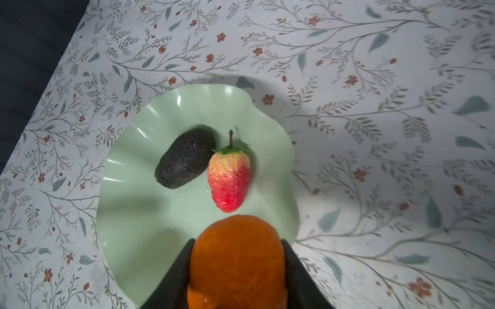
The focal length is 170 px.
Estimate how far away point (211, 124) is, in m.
0.225
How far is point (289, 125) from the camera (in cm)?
23.1
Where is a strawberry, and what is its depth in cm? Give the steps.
Position in the image: (229, 168)
Opposite edges: (208, 171), (250, 171)
Size in the image = 250 - 208 = 42 px
Real size ≈ 4.8 cm
Depth = focal length · real size / size in the image = 170 · 4.8 / 42 = 19.4 cm
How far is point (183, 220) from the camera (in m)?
0.232
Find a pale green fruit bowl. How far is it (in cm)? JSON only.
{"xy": [150, 217], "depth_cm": 22.7}
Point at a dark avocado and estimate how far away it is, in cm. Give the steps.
Position in the image: (184, 161)
Opposite edges: (165, 186), (209, 130)
Size in the image = √((209 - 165)² + (186 - 130)²) = 71 px
Real size ≈ 8.5 cm
Depth = focal length · real size / size in the image = 170 · 8.5 / 71 = 20.4 cm
